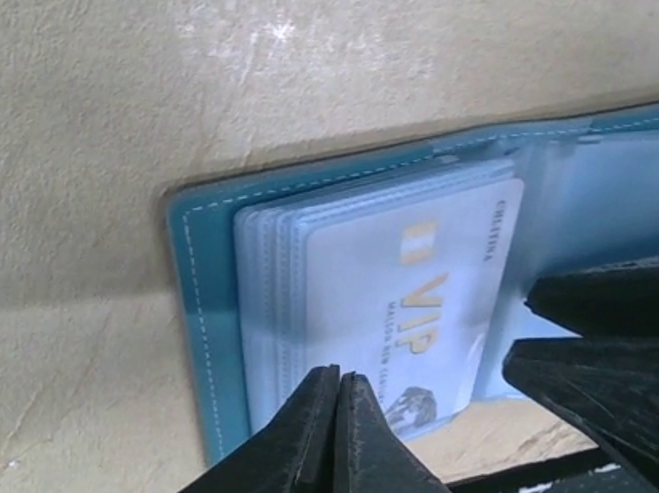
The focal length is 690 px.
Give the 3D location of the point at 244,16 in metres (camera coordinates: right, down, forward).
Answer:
(-0.015, -0.040, 0.123)

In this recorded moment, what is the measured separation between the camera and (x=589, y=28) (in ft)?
0.498

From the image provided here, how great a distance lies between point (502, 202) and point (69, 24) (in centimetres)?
9.5

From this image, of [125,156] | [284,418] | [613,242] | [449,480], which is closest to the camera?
[284,418]

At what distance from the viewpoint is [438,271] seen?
0.529ft

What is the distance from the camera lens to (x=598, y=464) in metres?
0.310

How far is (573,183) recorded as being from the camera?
16.9 cm

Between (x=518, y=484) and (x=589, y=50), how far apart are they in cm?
20.2

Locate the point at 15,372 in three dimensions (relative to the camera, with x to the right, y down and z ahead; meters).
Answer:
(-0.068, 0.027, 0.152)

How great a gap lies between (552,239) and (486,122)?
3.9 cm

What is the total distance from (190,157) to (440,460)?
166 millimetres

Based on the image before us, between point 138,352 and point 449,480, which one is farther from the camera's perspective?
point 449,480

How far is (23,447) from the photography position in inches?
6.59

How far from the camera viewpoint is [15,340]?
147 millimetres

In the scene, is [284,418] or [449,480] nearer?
[284,418]

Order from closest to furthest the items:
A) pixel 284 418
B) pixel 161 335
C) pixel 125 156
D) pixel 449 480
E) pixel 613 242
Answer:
pixel 284 418 < pixel 125 156 < pixel 161 335 < pixel 613 242 < pixel 449 480

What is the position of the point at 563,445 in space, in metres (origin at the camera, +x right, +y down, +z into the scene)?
(0.101, 0.086, 0.287)

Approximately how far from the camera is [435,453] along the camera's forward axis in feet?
0.809

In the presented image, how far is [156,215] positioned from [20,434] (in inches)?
2.64

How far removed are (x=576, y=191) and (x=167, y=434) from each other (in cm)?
12.4

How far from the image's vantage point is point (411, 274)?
158 millimetres

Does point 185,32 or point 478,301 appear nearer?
point 185,32

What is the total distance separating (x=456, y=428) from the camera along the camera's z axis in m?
0.240
